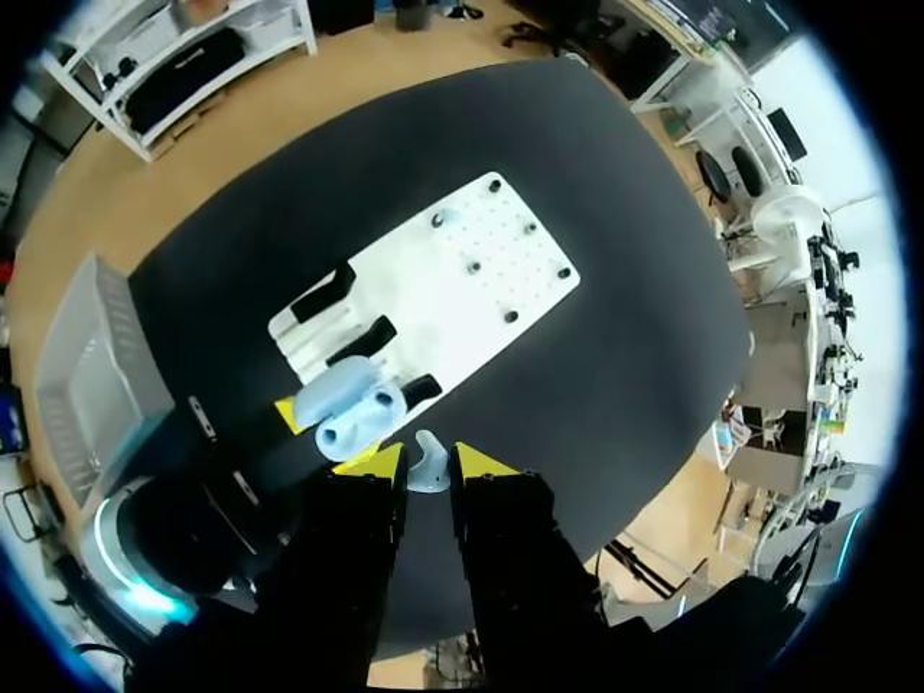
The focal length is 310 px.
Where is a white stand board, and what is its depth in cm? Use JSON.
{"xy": [464, 280], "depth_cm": 29.7}
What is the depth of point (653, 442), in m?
0.328
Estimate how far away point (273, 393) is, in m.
0.270
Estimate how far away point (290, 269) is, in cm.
28.0
